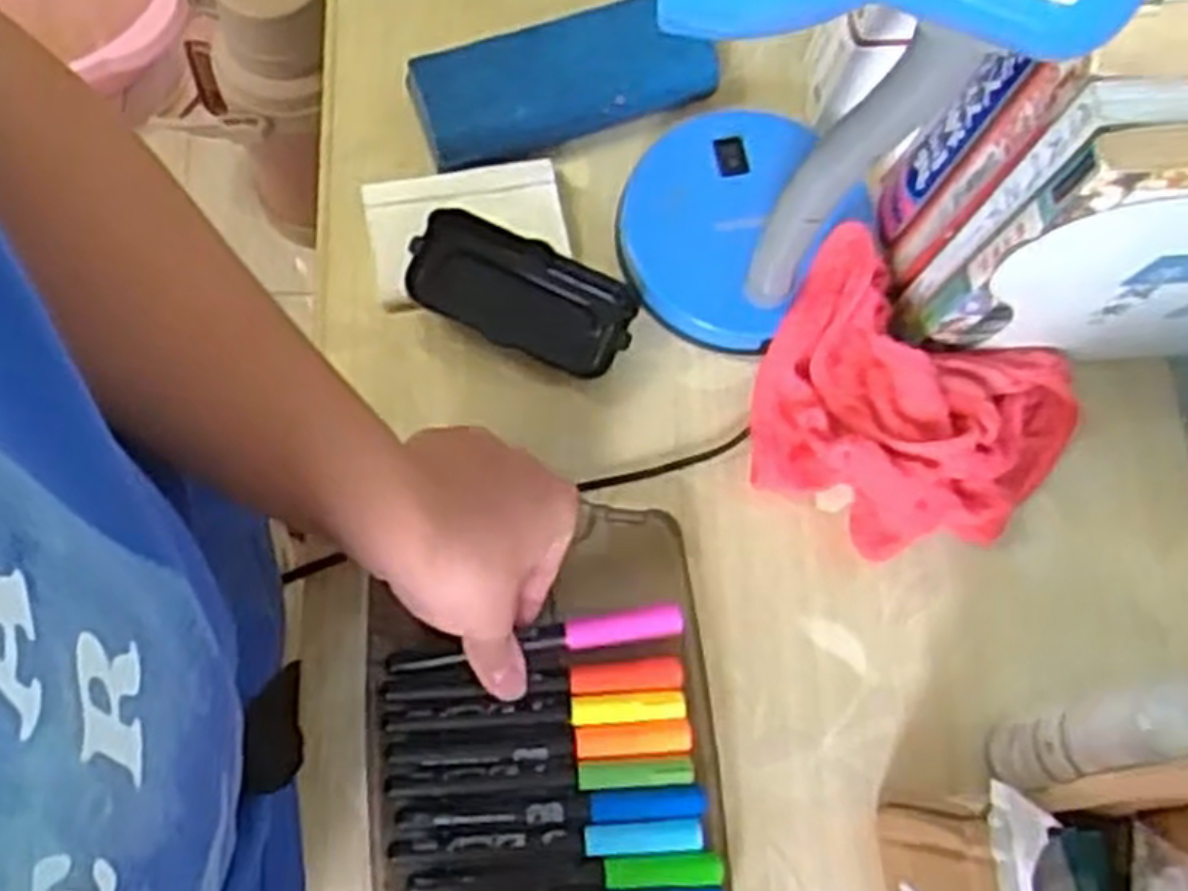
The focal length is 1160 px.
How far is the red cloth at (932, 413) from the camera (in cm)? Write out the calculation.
Edges: (776, 329), (1029, 497)
Actual size ~ 14.0 cm
Size in pixels = sqrt((1029 - 776)**2 + (497 - 329)**2) = 304 px
Distance from the camera = focal length * actual size / size in pixels = 1160 * 14.0 / 304 = 53.4 cm
